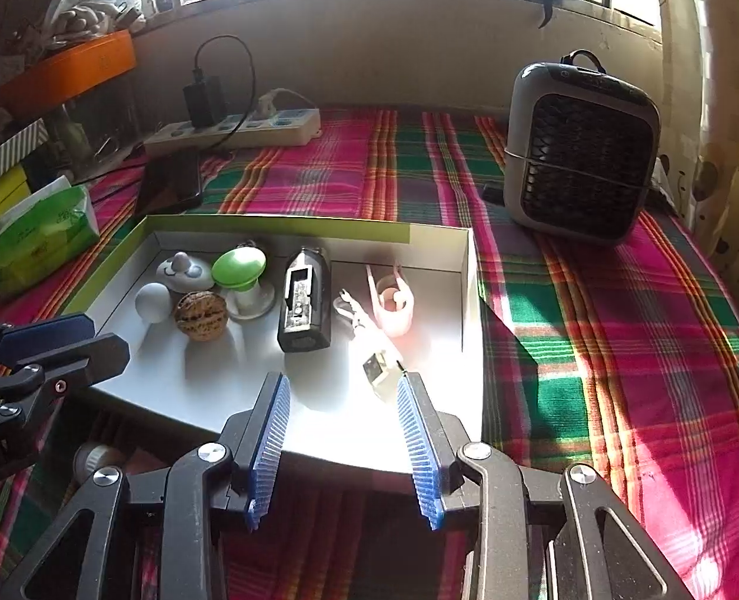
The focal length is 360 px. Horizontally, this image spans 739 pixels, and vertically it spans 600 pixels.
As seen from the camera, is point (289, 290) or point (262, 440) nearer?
point (262, 440)

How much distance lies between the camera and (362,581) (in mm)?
116

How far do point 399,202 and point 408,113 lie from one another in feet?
0.85

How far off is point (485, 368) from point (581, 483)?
0.12m

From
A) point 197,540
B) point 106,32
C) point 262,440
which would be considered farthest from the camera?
point 106,32

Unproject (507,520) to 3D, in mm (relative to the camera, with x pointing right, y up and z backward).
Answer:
(28, -44, -59)

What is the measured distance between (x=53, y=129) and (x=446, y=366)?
0.63 metres

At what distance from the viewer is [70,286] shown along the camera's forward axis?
242 millimetres

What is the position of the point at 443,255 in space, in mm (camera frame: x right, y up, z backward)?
(48, 28, -227)

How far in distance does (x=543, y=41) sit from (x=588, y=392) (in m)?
0.50

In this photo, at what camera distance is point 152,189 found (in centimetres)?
33.1

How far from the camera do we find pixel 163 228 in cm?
24.7

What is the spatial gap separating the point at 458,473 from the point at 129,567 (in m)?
0.08

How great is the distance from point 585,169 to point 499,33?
0.35 meters

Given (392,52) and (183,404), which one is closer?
(183,404)

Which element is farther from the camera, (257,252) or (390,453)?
(257,252)

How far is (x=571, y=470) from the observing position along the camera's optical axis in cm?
7.1

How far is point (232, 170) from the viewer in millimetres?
357

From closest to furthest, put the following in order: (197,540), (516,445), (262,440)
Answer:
(197,540)
(262,440)
(516,445)

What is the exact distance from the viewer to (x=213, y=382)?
181 millimetres

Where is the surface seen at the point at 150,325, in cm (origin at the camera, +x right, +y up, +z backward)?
(-14.4, -1.8, -20.8)

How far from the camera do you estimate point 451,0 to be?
1.226 ft

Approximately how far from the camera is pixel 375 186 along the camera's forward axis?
321 mm
